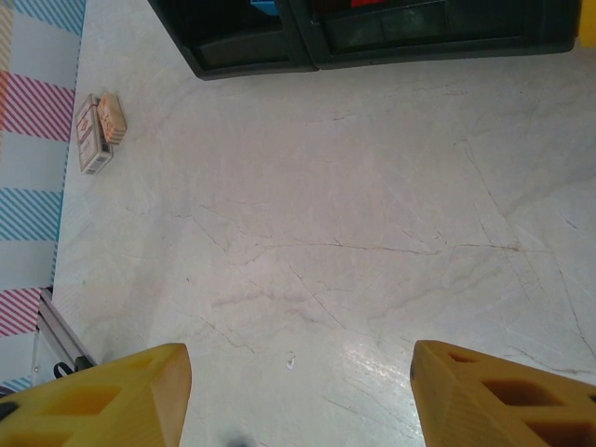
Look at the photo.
| deeper object, the spot at (165,159) vs the spot at (225,372) | the spot at (165,159) |
| real distance the spot at (573,372) to the spot at (272,313) | 176 mm |
| the spot at (581,329) depth estimate | 150 mm |
| the spot at (272,313) distance to camera | 267 mm |
| depth reading for the spot at (521,171) | 165 mm |
